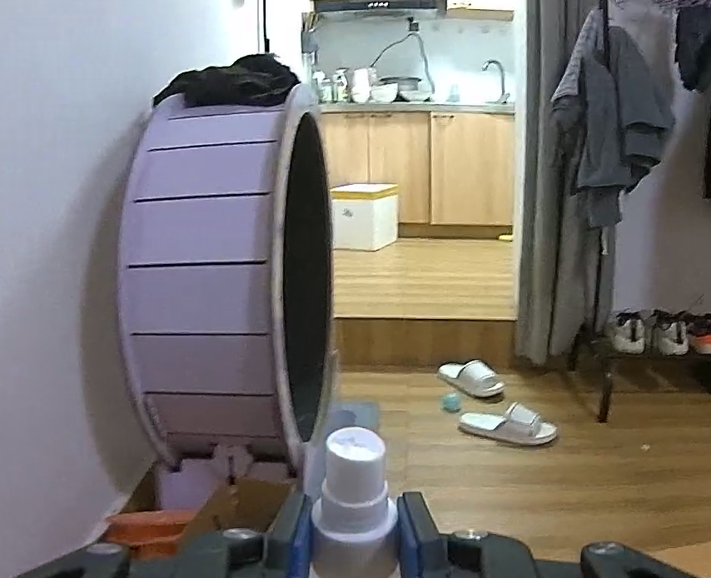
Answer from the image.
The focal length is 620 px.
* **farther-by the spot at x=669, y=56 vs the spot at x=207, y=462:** 2.0 feet
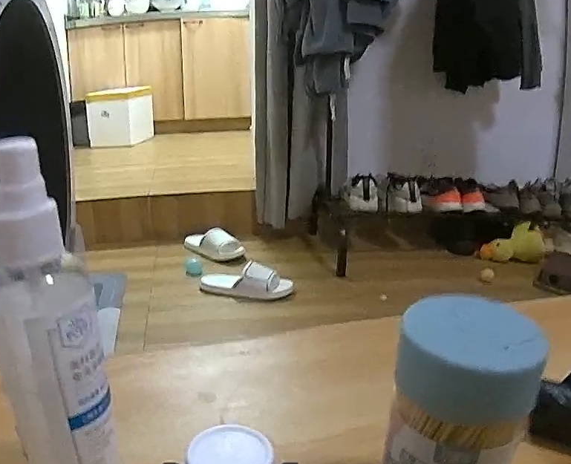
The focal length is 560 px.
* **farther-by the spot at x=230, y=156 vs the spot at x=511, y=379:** 8.2 feet
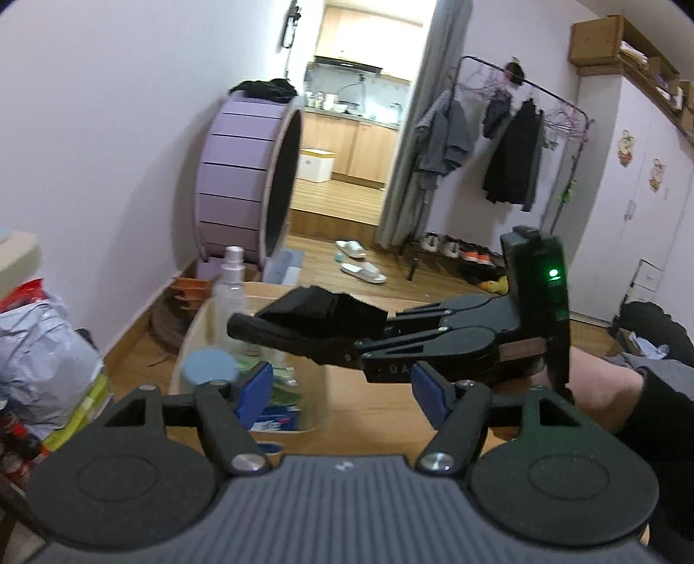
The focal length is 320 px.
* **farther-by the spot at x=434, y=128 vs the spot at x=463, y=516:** 5.3 feet
